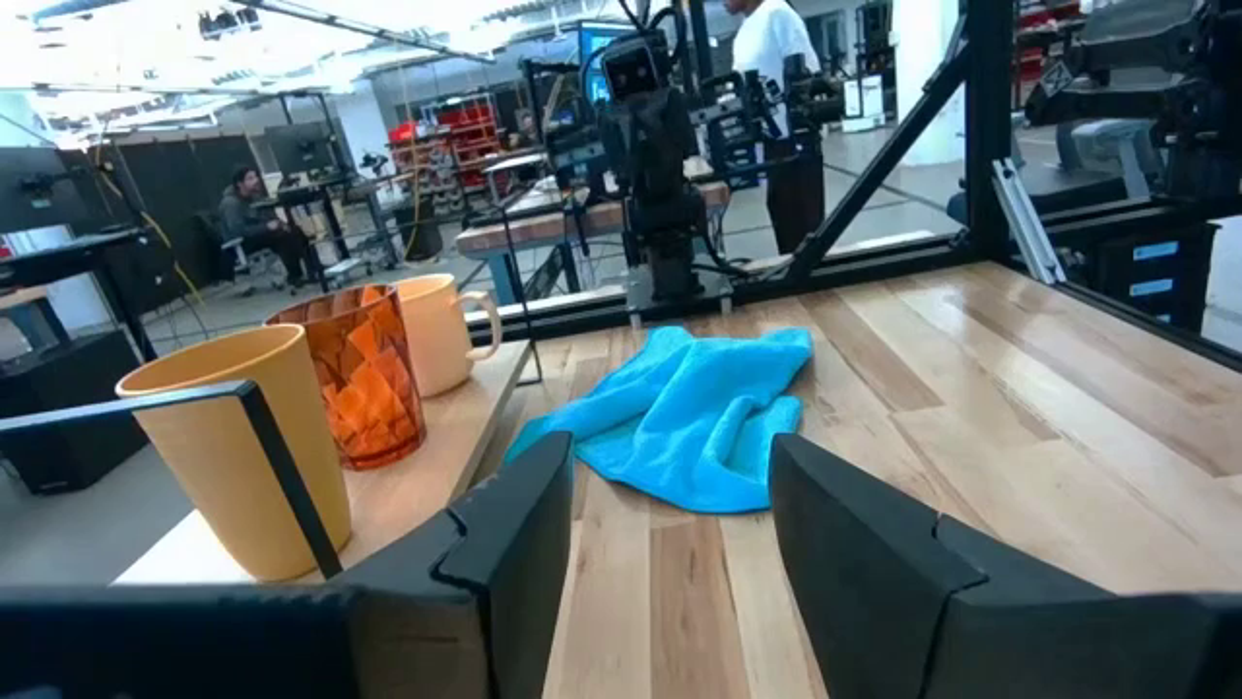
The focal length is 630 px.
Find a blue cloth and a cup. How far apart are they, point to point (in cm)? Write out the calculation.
Blue cloth: at (674, 426), depth ~ 47.7 cm
Cup: at (441, 356), depth ~ 54.0 cm
Difference in the image plane ~ 20.2 cm
Depth difference = 54.0 - 47.7 = 6.3 cm
Distance = sqrt(difference in the image plane**2 + depth difference**2) = sqrt(20.2**2 + 6.3**2) = 21.2 cm
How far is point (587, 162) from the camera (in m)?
0.85
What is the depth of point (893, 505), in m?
0.08
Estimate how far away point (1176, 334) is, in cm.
48.7
